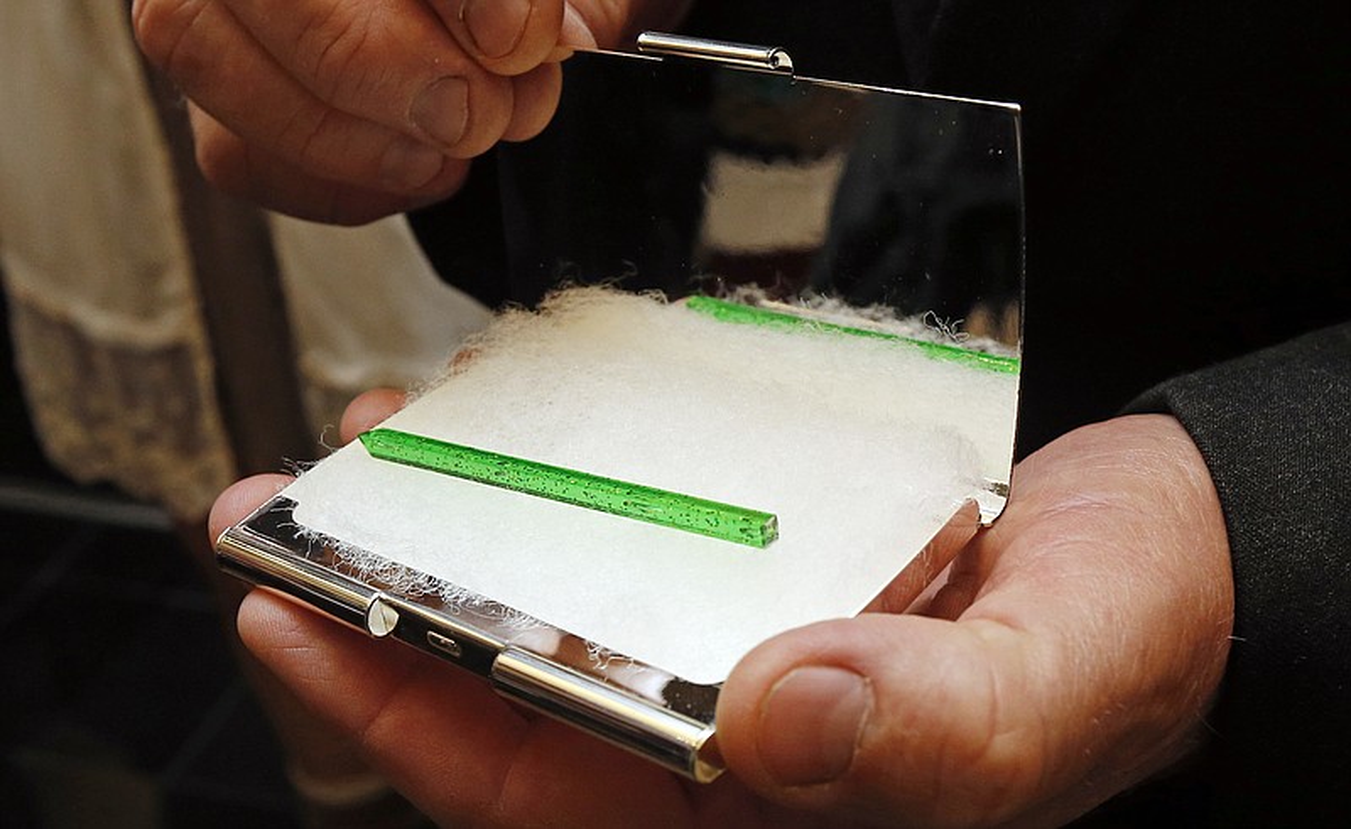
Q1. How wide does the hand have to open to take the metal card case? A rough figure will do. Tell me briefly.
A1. Around 93 millimetres, I'd say.

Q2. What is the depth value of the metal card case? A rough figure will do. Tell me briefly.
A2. Maybe 317 millimetres.

